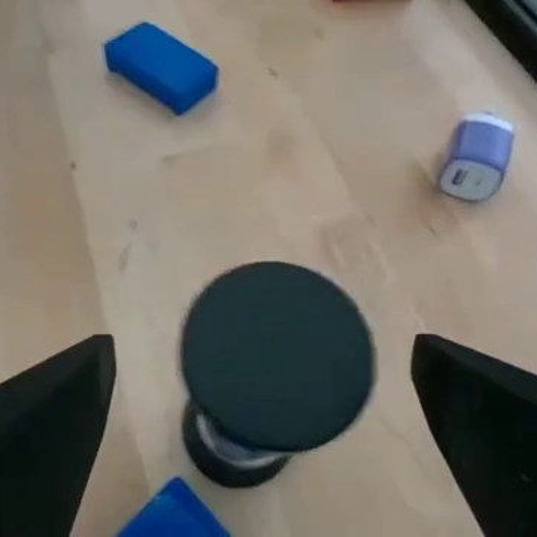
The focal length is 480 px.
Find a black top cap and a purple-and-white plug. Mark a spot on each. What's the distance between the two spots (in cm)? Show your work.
Black top cap: at (279, 358), depth ≈ 10.3 cm
Purple-and-white plug: at (478, 154), depth ≈ 24.2 cm
Gap in the image plane ≈ 14.1 cm
Depth gap = 24.2 - 10.3 = 13.9 cm
Total distance = √(gap in the image plane² + depth gap²) = √(14.1² + 13.9²) = 19.8 cm
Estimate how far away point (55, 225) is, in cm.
24.1
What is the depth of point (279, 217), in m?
0.252
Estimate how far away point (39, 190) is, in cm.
25.1
